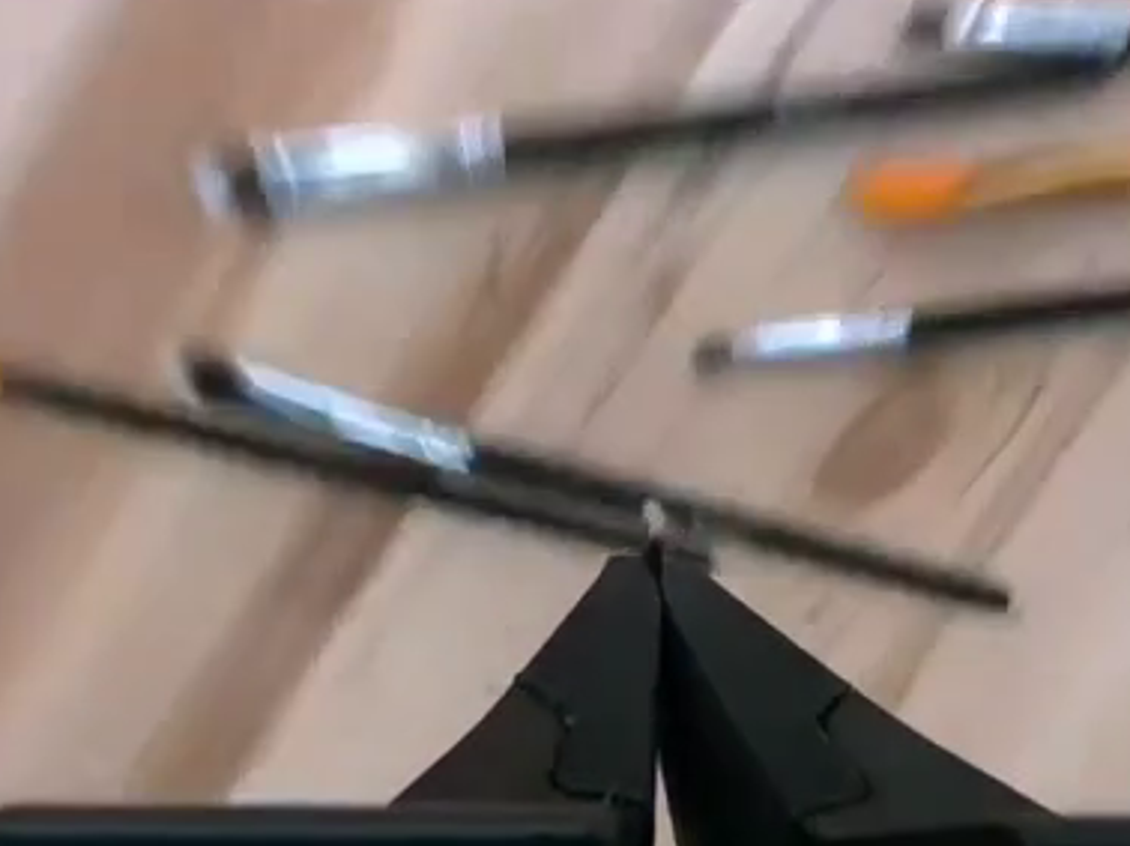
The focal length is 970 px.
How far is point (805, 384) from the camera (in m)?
0.174
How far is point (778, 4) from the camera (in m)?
0.162
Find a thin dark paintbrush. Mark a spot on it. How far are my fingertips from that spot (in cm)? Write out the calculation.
Where the fingertips would meet: at (649, 623), depth ≈ 11.0 cm
Thin dark paintbrush: at (351, 162), depth ≈ 16.3 cm
Forward = object depth - fingertip depth = 16.3 - 11.0 = 5.3 cm
Right of the fingertips ≈ -4.5 cm
Down from the fingertips ≈ -6.8 cm
Distance = sqrt(forward^2 + right^2 + down^2) = sqrt(5.3^2 + (-4.5)^2 + (-6.8)^2) = 9.7 cm
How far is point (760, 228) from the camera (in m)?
0.169
